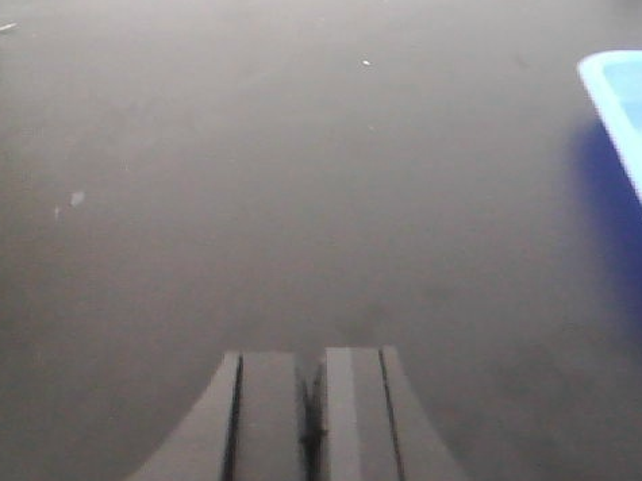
Which is nearest the camera out of the point at x=242, y=208 and the point at x=504, y=420?
A: the point at x=504, y=420 B: the point at x=242, y=208
Answer: A
Do you think the point at x=388, y=203 or the point at x=198, y=334 is closer to the camera?
A: the point at x=388, y=203 B: the point at x=198, y=334
Answer: B
Of the two, the point at x=526, y=350 and the point at x=399, y=231, which is closest to the camera?
A: the point at x=399, y=231 B: the point at x=526, y=350
Answer: B
what's the real distance the point at x=242, y=208 to the point at x=504, y=420
A: 196 millimeters B: 129 millimeters
Answer: A
From where this photo was taken, how far away is the point at x=162, y=320?
A: 320 millimeters B: 156 millimeters C: 76 millimeters
Answer: A
I want to know how far the point at x=399, y=231 is from the point at x=526, y=350.
A: 204 millimeters B: 102 millimeters C: 50 millimeters
Answer: B
